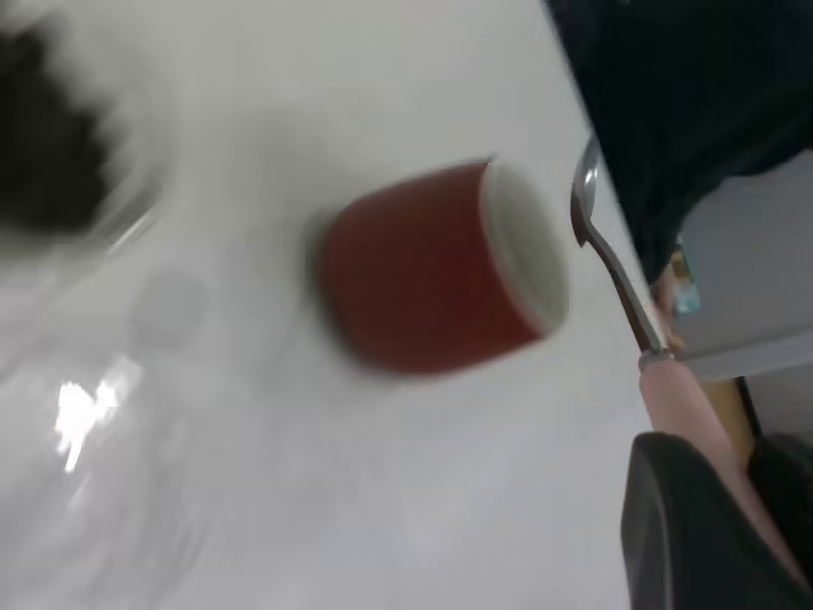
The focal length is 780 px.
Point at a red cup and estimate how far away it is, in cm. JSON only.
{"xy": [445, 270], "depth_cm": 29.7}
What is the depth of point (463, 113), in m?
0.538
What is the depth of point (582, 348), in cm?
61.5
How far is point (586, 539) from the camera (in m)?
0.520
